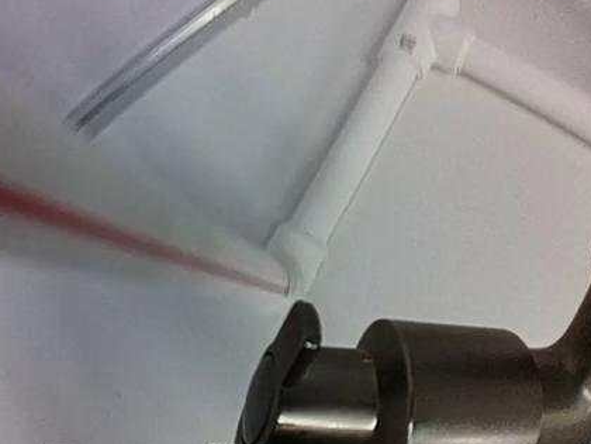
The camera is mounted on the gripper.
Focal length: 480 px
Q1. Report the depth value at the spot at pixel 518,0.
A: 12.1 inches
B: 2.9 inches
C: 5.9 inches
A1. A

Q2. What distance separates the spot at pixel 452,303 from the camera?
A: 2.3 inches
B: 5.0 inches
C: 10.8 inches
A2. C

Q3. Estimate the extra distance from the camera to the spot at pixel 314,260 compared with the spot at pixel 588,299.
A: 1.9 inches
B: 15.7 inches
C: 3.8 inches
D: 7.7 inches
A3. D

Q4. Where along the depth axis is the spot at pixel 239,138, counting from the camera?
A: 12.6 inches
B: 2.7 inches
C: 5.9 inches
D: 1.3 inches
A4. A

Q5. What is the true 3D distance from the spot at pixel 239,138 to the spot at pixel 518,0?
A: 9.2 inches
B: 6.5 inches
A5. A

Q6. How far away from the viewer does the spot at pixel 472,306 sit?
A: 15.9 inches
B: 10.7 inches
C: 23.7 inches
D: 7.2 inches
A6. B

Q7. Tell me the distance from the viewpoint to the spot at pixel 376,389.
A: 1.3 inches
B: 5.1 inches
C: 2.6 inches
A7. C

